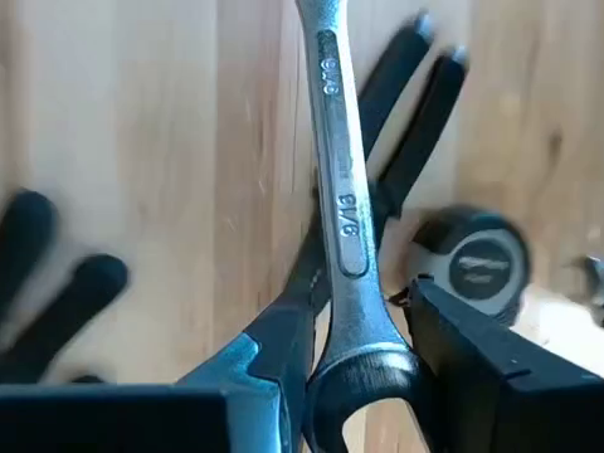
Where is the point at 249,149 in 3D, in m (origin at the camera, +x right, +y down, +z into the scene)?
(-0.025, -0.037, 0.199)

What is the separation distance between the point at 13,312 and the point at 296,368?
0.162 m

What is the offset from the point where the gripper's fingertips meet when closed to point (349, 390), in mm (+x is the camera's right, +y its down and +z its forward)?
(-8, 13, -30)

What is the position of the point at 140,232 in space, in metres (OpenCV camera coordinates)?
(-0.074, 0.003, 0.193)

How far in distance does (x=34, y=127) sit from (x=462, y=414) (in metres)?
0.191

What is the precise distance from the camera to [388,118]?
0.212 m

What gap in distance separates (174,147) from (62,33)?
2.45 inches

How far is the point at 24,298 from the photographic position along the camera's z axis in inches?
7.28

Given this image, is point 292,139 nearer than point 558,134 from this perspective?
Yes

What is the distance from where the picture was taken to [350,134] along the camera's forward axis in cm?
10.2

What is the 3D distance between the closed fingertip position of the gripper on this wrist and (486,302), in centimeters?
12.7

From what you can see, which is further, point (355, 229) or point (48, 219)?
point (48, 219)

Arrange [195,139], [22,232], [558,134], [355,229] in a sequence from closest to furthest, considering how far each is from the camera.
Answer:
[355,229]
[22,232]
[195,139]
[558,134]

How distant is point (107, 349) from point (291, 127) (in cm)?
13.8

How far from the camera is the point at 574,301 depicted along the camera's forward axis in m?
0.263

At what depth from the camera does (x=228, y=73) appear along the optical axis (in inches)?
7.53

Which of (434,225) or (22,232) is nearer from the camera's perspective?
(22,232)

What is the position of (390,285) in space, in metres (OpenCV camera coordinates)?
(0.051, 0.033, 0.228)

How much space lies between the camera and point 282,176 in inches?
8.05

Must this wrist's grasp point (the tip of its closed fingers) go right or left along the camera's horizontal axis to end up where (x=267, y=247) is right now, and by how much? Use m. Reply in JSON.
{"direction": "left", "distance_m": 0.034}

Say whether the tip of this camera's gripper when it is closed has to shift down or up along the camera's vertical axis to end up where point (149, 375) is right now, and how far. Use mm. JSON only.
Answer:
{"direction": "down", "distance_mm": 54}

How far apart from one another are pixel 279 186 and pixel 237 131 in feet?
0.110

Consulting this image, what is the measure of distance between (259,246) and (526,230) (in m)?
0.165

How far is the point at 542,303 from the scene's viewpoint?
25.7 centimetres

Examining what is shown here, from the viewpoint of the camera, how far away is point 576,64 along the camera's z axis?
0.772ft

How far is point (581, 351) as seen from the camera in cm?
27.2

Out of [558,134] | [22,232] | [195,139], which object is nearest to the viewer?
[22,232]
